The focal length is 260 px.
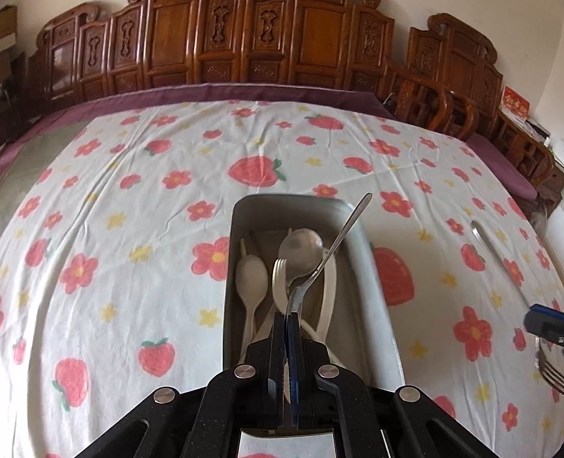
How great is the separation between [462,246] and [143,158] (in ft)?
1.704

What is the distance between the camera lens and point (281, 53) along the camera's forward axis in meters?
0.990

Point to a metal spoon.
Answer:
(331, 253)

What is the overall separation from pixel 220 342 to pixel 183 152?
31.6cm

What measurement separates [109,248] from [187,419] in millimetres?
262

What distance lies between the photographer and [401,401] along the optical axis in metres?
0.057

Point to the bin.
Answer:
(363, 238)

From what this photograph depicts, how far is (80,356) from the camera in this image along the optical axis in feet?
0.543

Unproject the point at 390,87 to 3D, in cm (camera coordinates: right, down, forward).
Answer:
(49.4, -67.3, 99.7)

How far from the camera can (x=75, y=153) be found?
400 millimetres

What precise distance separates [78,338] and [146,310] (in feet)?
0.278

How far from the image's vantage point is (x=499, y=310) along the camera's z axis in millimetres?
242

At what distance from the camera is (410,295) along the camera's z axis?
0.818 feet

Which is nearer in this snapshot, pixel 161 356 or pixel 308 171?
pixel 161 356

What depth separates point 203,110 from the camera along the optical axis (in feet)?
1.699

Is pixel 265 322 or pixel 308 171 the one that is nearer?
pixel 265 322

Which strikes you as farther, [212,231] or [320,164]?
[320,164]

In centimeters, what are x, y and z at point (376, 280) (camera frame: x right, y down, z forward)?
(7.6, 4.0, 19.5)

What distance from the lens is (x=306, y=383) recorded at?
2.86 inches
